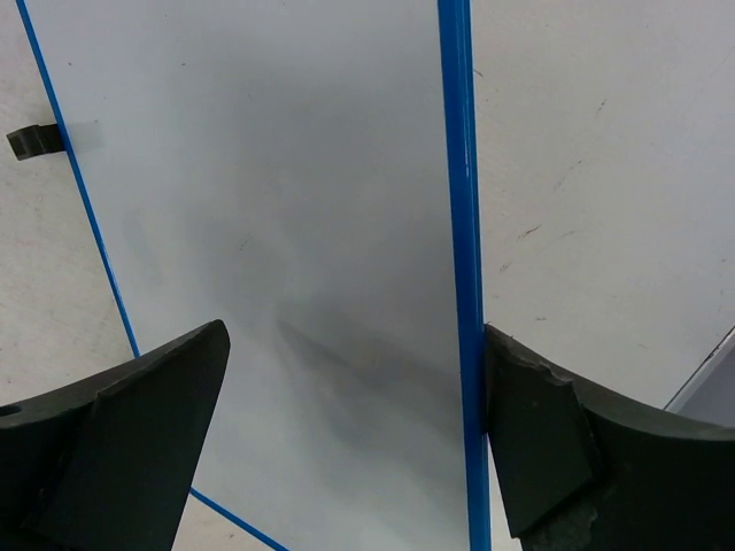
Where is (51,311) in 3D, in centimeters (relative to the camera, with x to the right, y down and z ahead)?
(-19.3, 1.8, 27.1)

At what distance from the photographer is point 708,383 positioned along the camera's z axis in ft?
1.085

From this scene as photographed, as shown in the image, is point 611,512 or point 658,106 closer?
point 611,512

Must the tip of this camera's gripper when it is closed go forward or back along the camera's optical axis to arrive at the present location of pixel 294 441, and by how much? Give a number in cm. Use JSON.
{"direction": "forward", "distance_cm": 4.5}

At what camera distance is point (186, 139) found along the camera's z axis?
0.167 meters

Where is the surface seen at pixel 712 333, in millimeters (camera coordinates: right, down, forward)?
(239, 35, 308)

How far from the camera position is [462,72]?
4.04 inches

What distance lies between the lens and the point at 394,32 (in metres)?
0.108

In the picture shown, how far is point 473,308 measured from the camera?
0.399 ft

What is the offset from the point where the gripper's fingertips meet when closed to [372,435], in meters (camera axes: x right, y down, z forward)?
(0.008, 0.039, 0.014)

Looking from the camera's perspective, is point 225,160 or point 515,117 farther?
point 515,117

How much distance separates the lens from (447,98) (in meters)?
0.106

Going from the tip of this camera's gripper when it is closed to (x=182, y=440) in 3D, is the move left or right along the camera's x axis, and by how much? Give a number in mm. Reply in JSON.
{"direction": "left", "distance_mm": 42}

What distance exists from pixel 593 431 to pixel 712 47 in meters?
0.278

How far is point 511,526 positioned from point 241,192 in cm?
13.2

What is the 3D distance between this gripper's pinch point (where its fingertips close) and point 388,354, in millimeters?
15

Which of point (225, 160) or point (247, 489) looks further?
point (247, 489)

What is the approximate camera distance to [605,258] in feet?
0.931

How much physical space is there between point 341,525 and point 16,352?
23.2 centimetres

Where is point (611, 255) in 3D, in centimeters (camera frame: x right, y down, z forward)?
(15.4, -1.7, 28.3)

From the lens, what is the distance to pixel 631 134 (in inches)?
10.19

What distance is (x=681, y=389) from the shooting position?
1.067ft

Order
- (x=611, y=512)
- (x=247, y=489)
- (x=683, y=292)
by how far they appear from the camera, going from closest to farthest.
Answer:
(x=611, y=512), (x=247, y=489), (x=683, y=292)

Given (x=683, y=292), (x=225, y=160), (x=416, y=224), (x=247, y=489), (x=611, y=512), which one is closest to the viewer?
(x=611, y=512)

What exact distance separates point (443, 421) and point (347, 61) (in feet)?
0.357

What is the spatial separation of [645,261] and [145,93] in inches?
11.57

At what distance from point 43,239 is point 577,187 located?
314 mm
